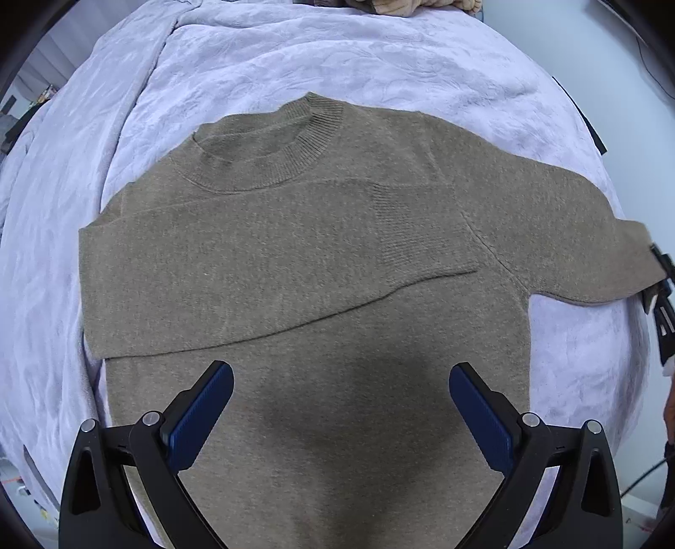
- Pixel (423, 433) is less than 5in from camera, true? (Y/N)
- N
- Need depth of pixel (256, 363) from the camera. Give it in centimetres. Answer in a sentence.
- Pixel (256, 363) appears at a camera distance of 18.9cm.
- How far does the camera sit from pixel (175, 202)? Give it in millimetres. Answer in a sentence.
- Relative to the camera, pixel (175, 202) sits at a depth of 202mm.
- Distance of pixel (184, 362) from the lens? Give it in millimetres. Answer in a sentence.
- From the lens, pixel (184, 362) is about 190mm away.
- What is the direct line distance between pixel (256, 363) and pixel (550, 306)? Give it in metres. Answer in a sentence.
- The distance from pixel (256, 363) to pixel (550, 306) is 0.260m.
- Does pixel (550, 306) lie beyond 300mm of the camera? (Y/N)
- N
